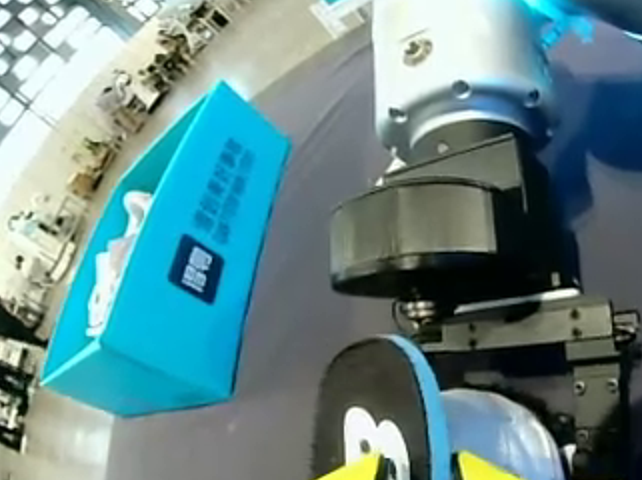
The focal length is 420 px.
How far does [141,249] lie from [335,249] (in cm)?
27.8

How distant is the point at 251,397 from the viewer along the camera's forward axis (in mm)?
361

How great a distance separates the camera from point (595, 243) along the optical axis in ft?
0.722

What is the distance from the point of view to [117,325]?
319mm

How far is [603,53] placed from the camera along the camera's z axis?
11.85 inches

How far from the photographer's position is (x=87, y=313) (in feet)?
1.824

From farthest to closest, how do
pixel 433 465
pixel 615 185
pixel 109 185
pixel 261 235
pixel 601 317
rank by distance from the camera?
pixel 109 185
pixel 261 235
pixel 615 185
pixel 601 317
pixel 433 465

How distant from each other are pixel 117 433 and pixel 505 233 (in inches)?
24.36

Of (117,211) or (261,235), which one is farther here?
(117,211)

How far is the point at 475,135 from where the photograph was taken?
173 mm

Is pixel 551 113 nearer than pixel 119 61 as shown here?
Yes

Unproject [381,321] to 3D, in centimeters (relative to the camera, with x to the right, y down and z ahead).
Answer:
(4.4, 5.9, 30.5)

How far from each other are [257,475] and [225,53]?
22.737ft

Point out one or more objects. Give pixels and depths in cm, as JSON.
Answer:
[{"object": "shoe", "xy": [509, 433], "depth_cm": 12.5}]

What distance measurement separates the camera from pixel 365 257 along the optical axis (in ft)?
0.431

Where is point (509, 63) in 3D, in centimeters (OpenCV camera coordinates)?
(8.0, -8.3, 16.7)

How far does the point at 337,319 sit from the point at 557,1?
27.5 centimetres

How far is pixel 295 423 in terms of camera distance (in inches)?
12.16
